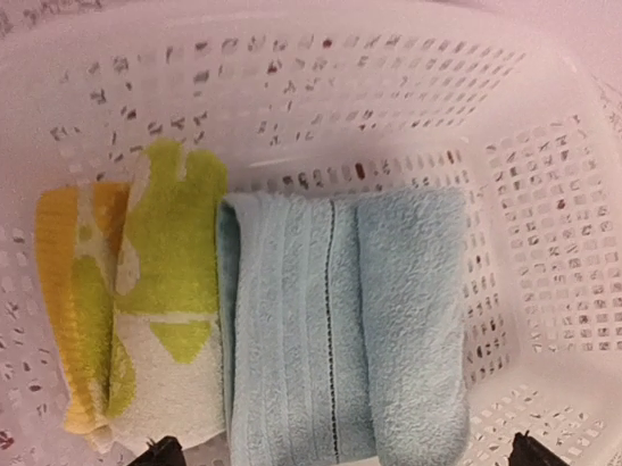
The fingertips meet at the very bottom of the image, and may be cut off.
**Question:** left or right of the jaws: the towel at column 166, row 338
A) right
B) left
**Answer:** B

**Question:** Tell me the sideways offset of the basket at column 556, row 279 relative to the end effector.
A) right 150 mm
B) left 150 mm
**Answer:** A

**Question:** Tell me the along-axis distance from the gripper's tips to the basket at column 556, row 279.
A) 83 mm
B) 162 mm
C) 42 mm
**Answer:** B

